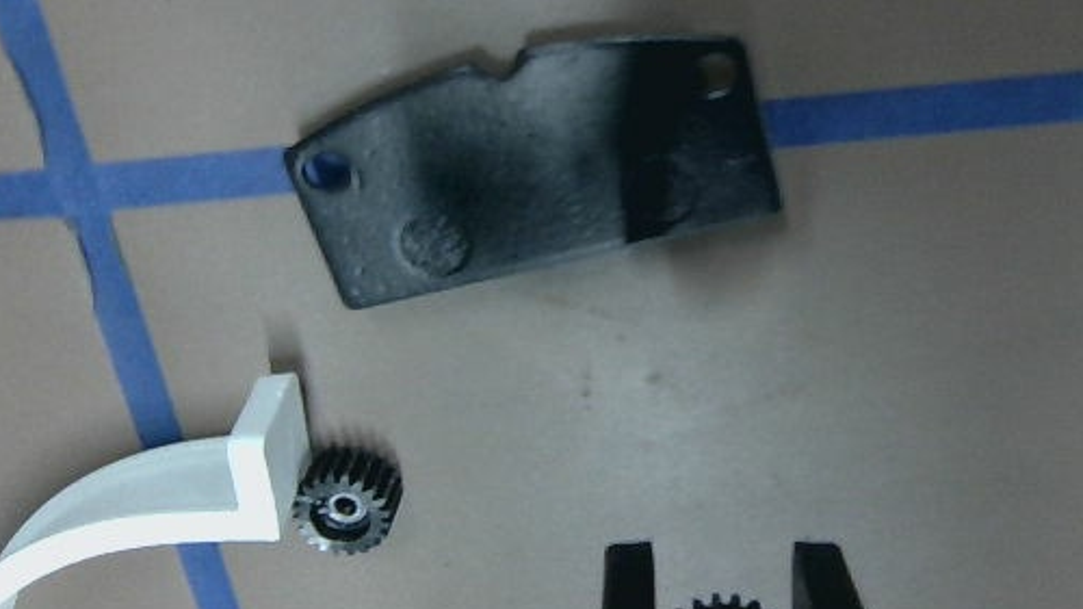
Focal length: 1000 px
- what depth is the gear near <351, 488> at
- 21.2 cm
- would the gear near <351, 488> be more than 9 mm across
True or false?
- true
